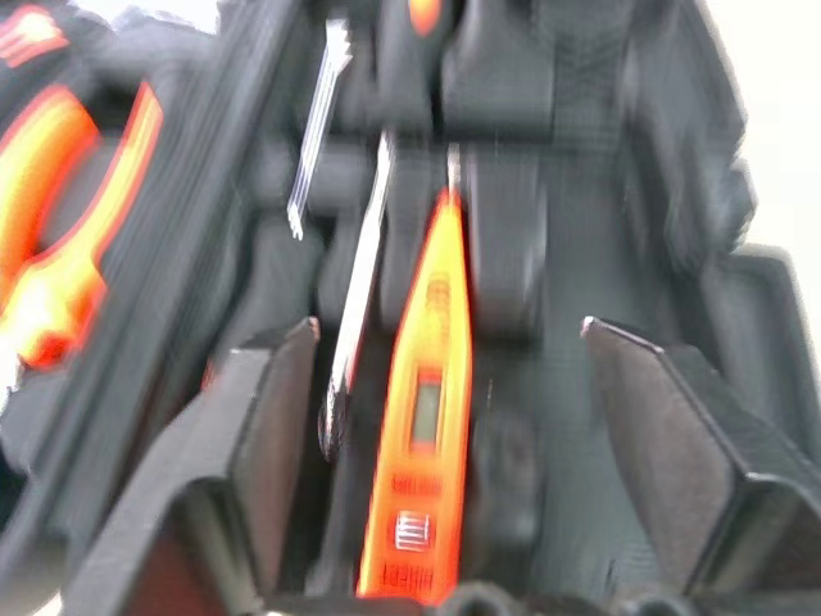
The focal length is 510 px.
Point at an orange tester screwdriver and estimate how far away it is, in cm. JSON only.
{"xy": [414, 519], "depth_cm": 9.4}
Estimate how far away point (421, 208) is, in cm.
13.9
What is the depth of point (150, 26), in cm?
18.4
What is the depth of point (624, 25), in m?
0.175
